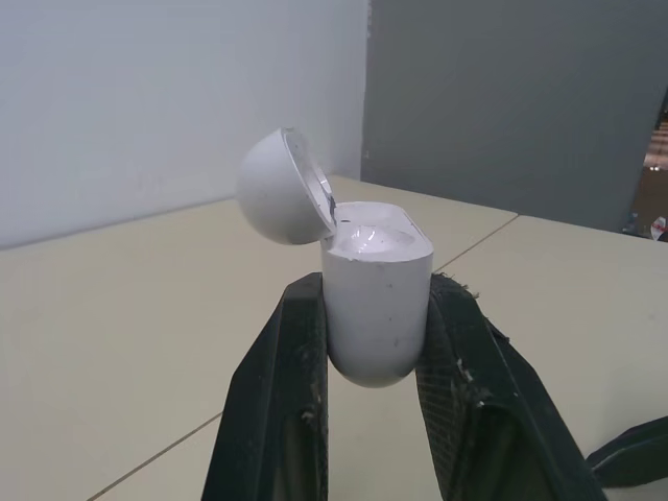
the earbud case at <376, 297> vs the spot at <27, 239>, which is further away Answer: spot at <27, 239>
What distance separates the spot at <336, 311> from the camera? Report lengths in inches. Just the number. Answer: 3.0
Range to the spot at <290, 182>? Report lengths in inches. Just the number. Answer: 2.7
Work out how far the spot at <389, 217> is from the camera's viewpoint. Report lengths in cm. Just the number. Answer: 7.9
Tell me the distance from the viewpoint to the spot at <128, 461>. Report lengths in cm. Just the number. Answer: 21.4
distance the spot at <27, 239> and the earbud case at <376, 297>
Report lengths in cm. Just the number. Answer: 56.3
